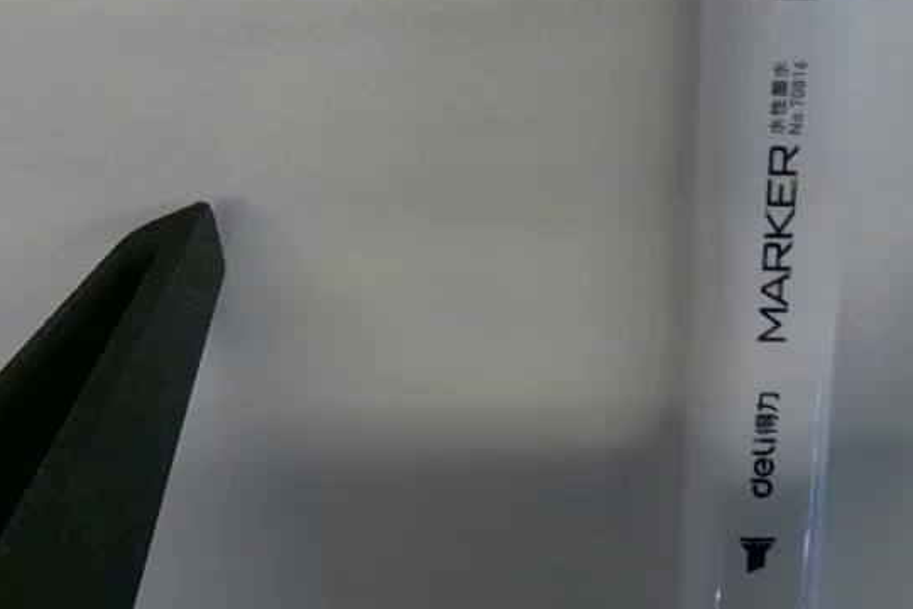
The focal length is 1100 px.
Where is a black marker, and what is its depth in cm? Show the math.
Position in the image: (776, 281)
Endpoints: (691, 280), (841, 285)
Size in the image = sqrt((841 - 691)**2 + (285 - 280)**2) = 150 px
Physical size ~ 1.6 cm
Depth = focal length * physical size / size in the image = 1100 * 1.6 / 150 = 11.7 cm
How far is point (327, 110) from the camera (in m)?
0.123
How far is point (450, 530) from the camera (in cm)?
13.2
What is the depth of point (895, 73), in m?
0.121
